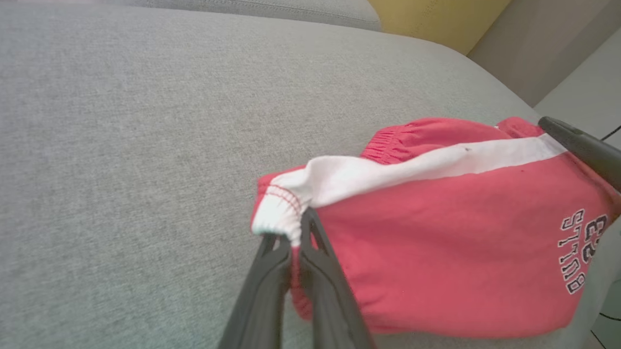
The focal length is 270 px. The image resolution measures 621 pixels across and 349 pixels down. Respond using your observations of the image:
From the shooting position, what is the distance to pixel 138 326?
10.2 centimetres

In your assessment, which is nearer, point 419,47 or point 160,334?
point 160,334

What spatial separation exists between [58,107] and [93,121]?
0.075ft

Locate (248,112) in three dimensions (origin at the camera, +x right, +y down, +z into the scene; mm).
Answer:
(-46, -46, 201)

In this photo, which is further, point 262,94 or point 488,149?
point 262,94

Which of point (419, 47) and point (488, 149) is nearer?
point (488, 149)

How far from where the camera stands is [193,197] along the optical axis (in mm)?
144

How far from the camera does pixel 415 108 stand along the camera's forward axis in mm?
298

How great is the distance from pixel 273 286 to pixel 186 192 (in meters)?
0.098

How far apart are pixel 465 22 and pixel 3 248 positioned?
0.917 metres

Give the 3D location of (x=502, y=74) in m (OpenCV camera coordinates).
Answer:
(0.553, -0.287, 0.816)

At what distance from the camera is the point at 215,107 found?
7.58 inches

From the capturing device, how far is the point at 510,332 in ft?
0.509

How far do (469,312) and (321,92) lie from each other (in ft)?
0.654

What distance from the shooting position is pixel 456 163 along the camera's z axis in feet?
0.506

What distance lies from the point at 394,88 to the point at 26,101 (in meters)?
0.312

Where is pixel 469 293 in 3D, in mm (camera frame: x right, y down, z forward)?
(86, 64, 144)

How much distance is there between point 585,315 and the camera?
0.229 metres

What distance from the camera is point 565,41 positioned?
69.7cm

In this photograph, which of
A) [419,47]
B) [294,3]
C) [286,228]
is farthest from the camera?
[294,3]

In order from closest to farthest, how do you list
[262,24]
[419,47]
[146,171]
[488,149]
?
1. [146,171]
2. [488,149]
3. [262,24]
4. [419,47]

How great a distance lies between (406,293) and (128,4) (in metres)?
0.553

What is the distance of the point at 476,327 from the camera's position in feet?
0.462
